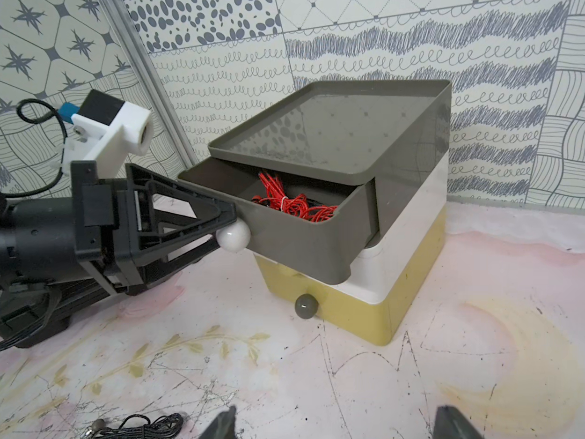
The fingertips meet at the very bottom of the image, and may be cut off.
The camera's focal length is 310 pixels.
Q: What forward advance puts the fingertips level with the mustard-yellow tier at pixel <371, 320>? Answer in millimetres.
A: That'd be 212 millimeters.
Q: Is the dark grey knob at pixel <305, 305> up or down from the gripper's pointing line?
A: You'd move down.
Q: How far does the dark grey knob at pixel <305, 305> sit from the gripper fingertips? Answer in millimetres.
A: 287 millimeters from the fingertips.
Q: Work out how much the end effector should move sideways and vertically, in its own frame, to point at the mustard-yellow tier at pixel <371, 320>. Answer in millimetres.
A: Move 38 millimeters right and 135 millimeters down.
